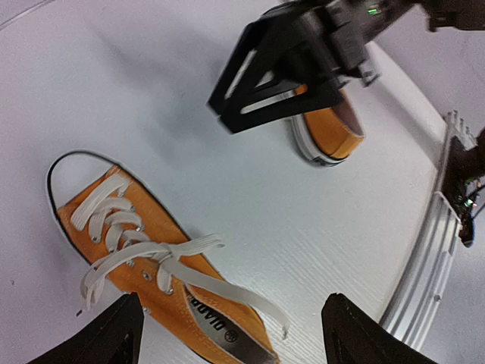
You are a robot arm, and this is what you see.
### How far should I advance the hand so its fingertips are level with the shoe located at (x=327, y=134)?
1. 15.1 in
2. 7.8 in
2

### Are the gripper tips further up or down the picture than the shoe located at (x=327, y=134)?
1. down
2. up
1

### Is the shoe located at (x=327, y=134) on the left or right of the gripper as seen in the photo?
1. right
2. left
1

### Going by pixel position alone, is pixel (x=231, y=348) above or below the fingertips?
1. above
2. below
2

